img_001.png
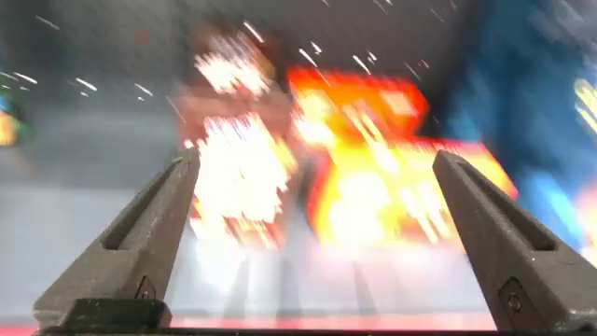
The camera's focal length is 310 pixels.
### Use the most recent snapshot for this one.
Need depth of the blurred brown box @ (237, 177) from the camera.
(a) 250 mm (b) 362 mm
a

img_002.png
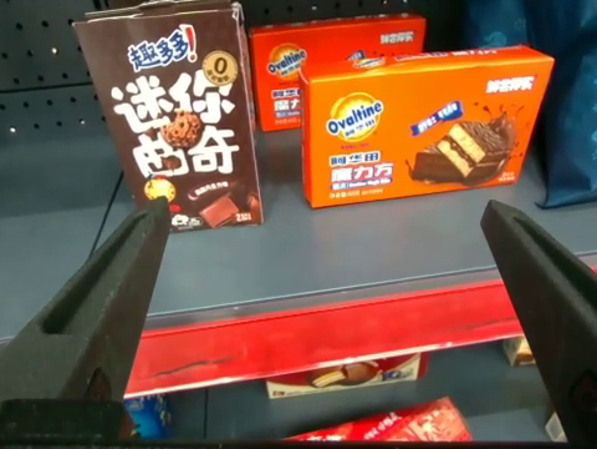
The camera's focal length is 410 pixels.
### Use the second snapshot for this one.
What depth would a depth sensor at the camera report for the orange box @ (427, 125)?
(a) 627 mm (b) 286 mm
b

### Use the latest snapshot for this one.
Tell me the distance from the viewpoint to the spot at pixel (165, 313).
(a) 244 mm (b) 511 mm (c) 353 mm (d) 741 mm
a

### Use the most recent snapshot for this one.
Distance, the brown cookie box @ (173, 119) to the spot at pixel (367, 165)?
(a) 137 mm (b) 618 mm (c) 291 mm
a

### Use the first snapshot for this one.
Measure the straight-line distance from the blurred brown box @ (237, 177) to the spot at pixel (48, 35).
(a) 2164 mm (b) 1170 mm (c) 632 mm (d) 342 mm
d

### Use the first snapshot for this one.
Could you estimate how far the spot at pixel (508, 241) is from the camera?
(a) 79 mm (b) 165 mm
a

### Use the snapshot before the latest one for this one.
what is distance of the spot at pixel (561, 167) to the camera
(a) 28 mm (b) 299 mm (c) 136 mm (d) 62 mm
b

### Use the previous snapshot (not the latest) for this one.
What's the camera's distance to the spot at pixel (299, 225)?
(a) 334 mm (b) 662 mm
a

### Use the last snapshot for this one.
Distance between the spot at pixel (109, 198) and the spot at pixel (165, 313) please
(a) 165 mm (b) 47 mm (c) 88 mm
a

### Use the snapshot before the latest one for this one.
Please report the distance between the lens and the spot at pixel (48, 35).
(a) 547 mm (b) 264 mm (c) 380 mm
c

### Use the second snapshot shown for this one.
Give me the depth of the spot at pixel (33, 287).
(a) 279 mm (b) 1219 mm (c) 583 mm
a

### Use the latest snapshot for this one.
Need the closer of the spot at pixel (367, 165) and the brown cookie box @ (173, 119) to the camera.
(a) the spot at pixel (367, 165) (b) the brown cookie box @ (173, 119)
b

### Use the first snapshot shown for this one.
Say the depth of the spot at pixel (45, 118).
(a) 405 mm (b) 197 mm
a

